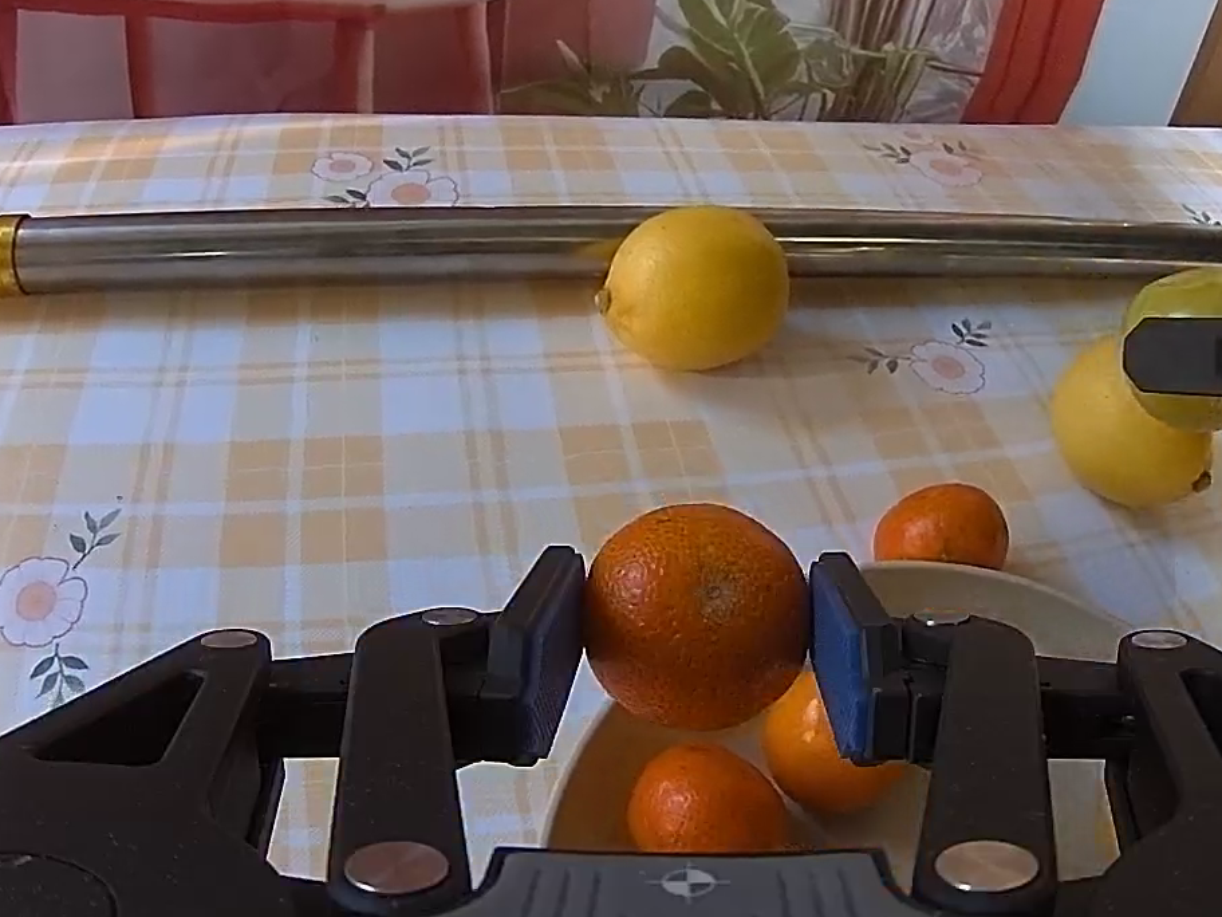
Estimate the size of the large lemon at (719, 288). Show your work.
Actual size ≈ 6.2 cm
Endpoints: (602, 288), (788, 288)
Size in pixels = 788 − 602 = 186 px
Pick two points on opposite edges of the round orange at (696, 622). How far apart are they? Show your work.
Actual size ≈ 3.3 cm
Endpoints: (696, 504), (696, 729)
Size in pixels = 729 − 504 = 225 px
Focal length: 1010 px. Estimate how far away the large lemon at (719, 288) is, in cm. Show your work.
Depth = focal length × actual size ÷ size in pixels = 1010 × 6.2 ÷ 186 = 33.7 cm
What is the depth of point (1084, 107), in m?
0.858
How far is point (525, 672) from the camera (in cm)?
10.3
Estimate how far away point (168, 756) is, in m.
0.069
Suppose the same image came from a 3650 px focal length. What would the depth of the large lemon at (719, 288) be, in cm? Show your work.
Depth = focal length × actual size ÷ size in pixels = 3650 × 6.2 ÷ 186 = 121.7 cm
